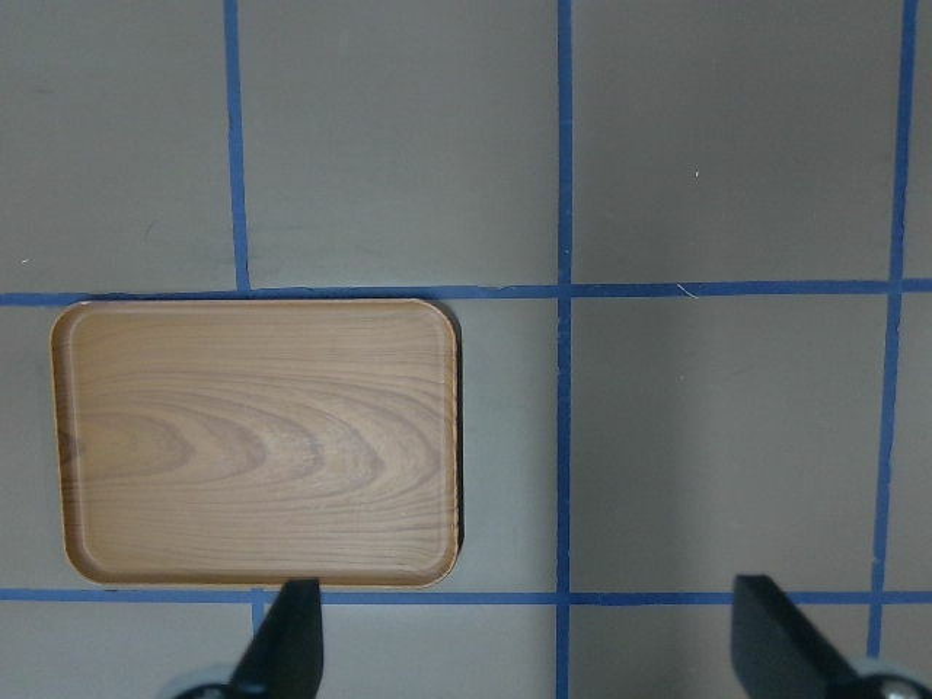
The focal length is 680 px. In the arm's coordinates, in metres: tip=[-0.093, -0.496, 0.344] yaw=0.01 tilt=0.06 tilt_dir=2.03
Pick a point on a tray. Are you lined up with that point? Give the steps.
Tray: pixel (251, 443)
Where the gripper would land: (503, 400)
Offset right in the picture ≈ -0.196 m
Offset up in the picture ≈ -0.031 m
Picture right, in the arm's axes = (cos(yaw), sin(yaw)) = (cos(0.01), sin(0.01)) = (1.000, 0.010)
Picture up, in the arm's axes = (-sin(yaw), cos(yaw)) = (-0.010, 1.000)
Move = offset right × picture right + offset up × picture up = -0.196 × (1.000, 0.010) + (-0.031) × (-0.010, 1.000) = (-0.196, -0.033) m
Target = tip + move = (-0.093, -0.496) + (-0.196, -0.033) = (-0.289, -0.529) m
Distance to move = √((-0.196)² + (-0.033)²) = 0.199 m
Lined up (within 0.02 m)? 0.199 ≥ 0.02, so no
